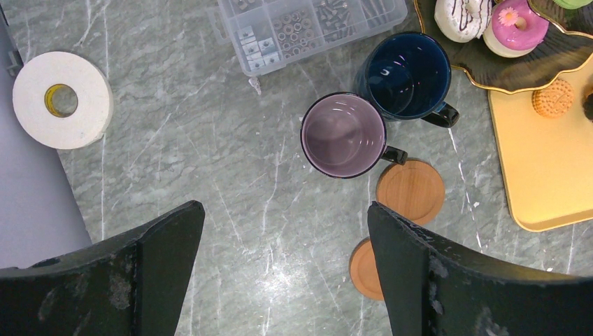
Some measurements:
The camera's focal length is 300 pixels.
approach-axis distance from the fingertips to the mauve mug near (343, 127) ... 8.2 in
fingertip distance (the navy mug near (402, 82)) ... 11.9 in
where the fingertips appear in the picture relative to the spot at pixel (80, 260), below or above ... above
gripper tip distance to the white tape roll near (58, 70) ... 15.5 in
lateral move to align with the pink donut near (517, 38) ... 10.4 in right
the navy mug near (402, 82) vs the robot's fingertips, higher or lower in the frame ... higher
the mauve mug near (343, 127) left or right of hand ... right
